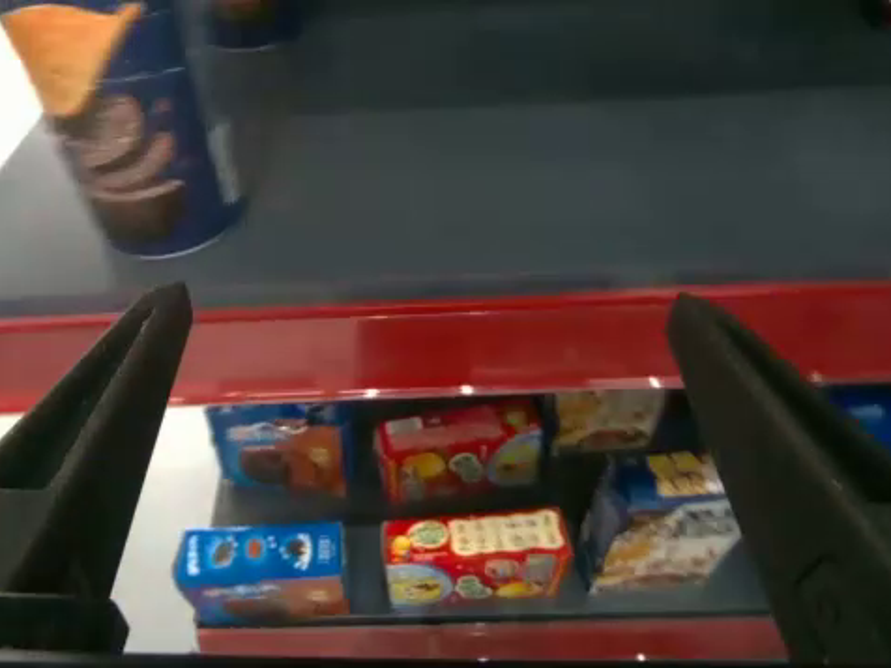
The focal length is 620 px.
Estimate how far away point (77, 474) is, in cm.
8.1
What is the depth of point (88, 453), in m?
0.084
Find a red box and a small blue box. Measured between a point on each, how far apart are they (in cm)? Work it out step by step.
Red box: pixel (474, 558), depth ≈ 47.1 cm
Small blue box: pixel (257, 573), depth ≈ 46.6 cm
Offset across the image ≈ 16.7 cm
Depth offset = 47.1 - 46.6 = 0.5 cm
Distance = √(offset across the image² + depth offset²) = √(16.7² + 0.5²) = 16.7 cm
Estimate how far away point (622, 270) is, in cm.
23.0
